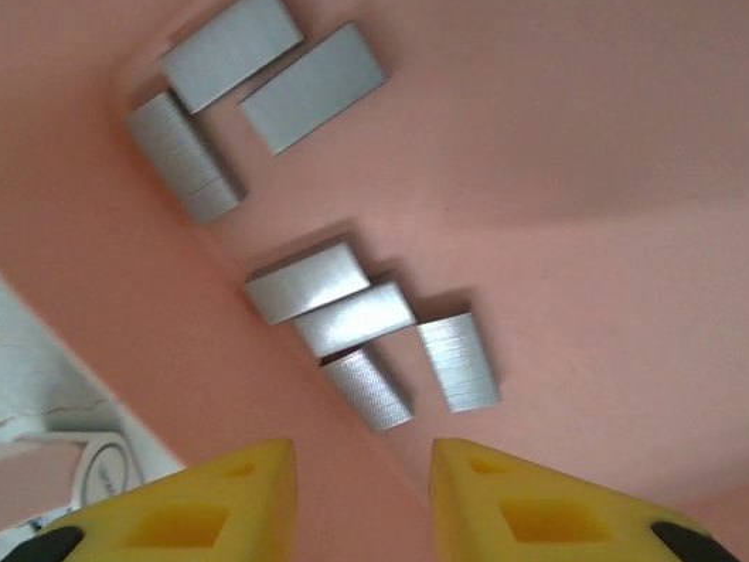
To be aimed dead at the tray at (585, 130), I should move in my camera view up.
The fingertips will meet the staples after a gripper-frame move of 0.1 centimeters to the left, 0.2 centimeters up and 4.4 centimeters forward.
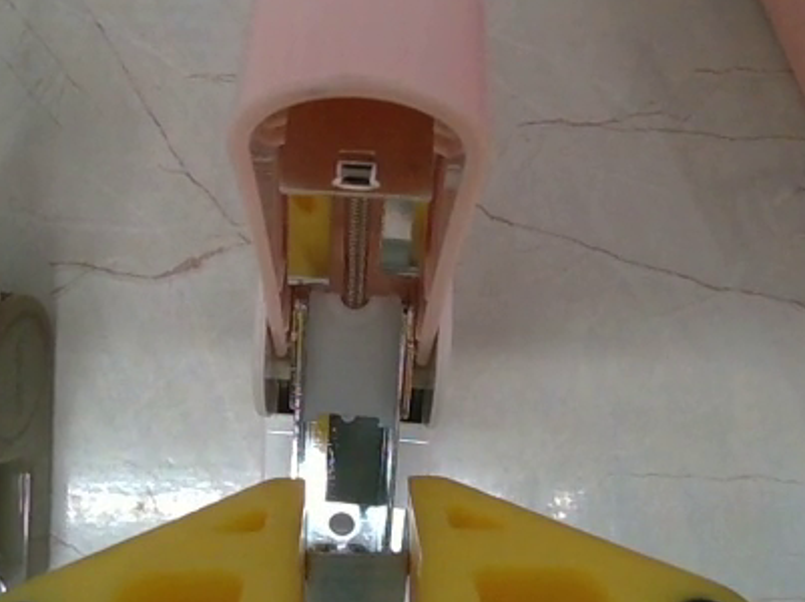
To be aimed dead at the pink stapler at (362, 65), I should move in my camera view up.
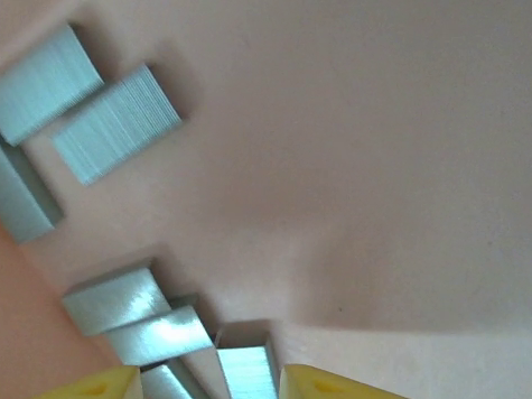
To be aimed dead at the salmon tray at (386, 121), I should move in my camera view up.
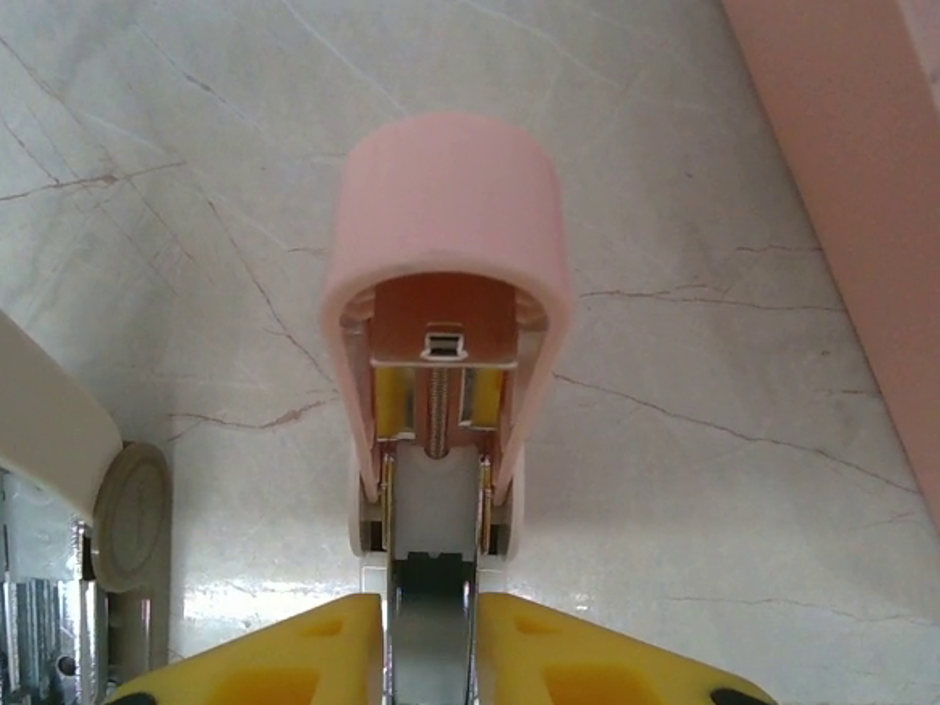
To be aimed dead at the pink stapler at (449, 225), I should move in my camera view up.
